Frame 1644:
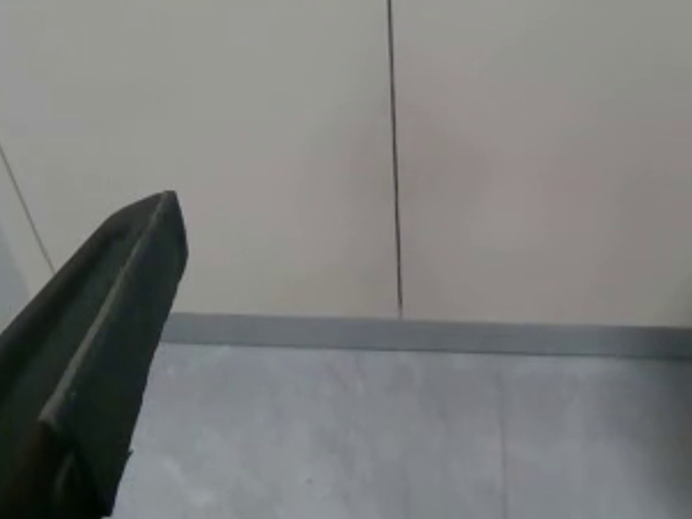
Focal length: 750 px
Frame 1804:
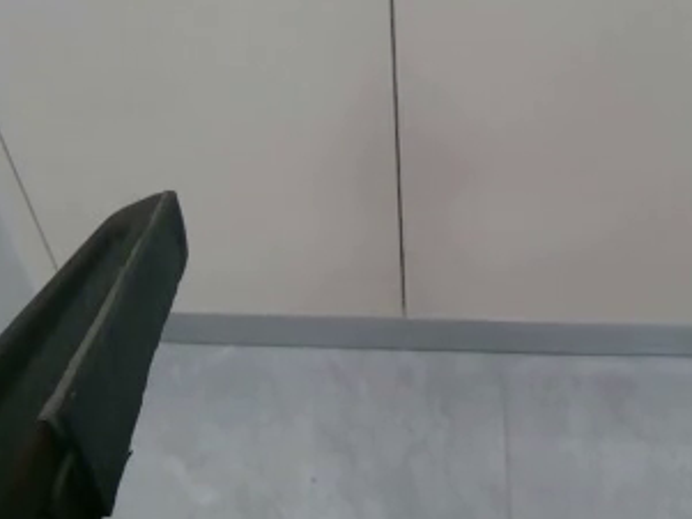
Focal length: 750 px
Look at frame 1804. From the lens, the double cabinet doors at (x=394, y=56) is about 701 millimetres away.
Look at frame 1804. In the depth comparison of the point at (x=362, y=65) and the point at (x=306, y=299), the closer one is the point at (x=362, y=65).
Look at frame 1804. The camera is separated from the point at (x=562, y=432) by 939 millimetres.
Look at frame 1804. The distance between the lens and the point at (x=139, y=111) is 773 millimetres.
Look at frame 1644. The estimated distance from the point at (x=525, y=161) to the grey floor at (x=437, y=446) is 390 millimetres.
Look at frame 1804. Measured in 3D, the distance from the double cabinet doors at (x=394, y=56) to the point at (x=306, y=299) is 350 millimetres.
